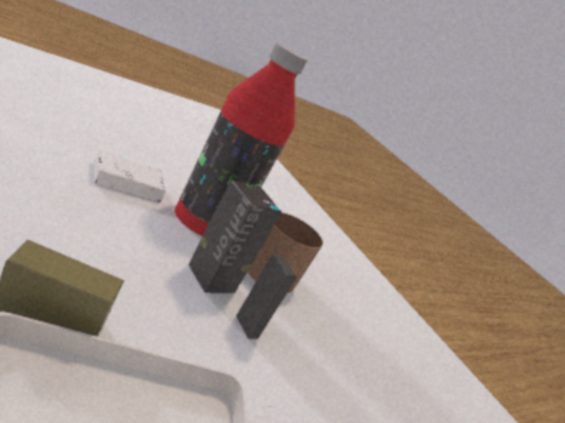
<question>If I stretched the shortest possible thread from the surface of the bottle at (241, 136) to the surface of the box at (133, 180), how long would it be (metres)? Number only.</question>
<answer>0.014</answer>
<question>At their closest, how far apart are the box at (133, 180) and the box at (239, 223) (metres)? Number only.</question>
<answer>0.091</answer>
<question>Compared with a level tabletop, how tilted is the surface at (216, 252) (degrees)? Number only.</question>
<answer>90</answer>
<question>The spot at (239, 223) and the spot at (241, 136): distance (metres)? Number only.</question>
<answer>0.092</answer>
